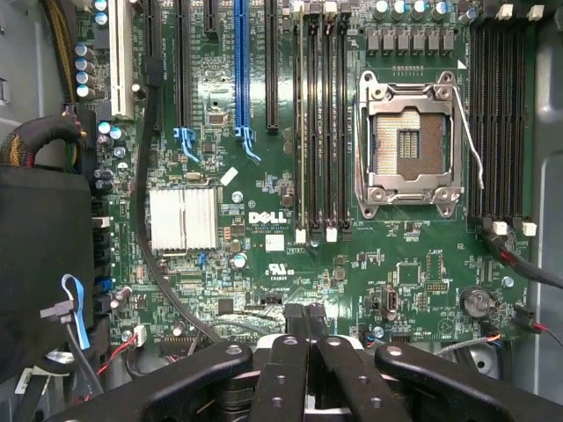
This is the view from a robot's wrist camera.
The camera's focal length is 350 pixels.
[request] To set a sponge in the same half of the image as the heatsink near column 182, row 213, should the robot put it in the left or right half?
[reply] left
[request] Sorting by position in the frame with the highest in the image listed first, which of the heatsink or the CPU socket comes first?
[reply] the CPU socket
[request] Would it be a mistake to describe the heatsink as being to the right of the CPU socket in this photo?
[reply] yes
